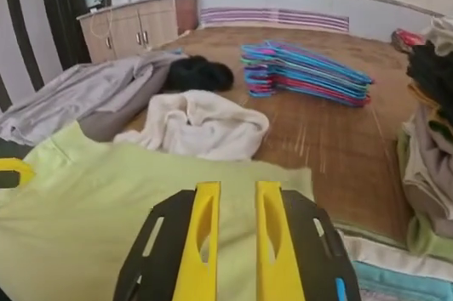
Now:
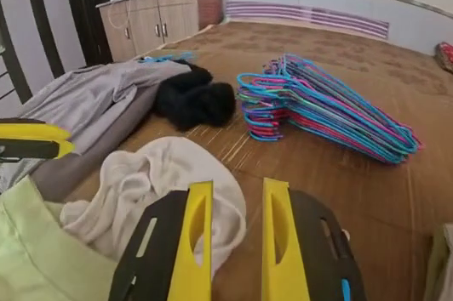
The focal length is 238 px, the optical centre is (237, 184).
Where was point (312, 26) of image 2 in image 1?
[280, 26]
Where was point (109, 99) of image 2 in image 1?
[130, 75]
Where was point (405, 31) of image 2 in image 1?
[363, 23]
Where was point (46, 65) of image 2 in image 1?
[27, 80]
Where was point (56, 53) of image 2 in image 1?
[36, 67]
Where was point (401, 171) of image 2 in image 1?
[367, 109]
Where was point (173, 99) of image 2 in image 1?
[183, 73]
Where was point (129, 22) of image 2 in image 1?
[110, 32]
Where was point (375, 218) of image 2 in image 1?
[352, 131]
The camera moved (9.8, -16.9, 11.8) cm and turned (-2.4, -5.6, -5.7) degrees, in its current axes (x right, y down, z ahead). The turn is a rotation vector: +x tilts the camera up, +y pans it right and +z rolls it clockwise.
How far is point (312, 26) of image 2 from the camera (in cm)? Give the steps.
Match in image 1: (280, 26)
Lens distortion: too large to triangulate
Estimated depth ≈ 154.5 cm
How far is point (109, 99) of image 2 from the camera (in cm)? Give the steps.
Match in image 1: (130, 75)
Lens distortion: too large to triangulate
Estimated depth ≈ 54.4 cm
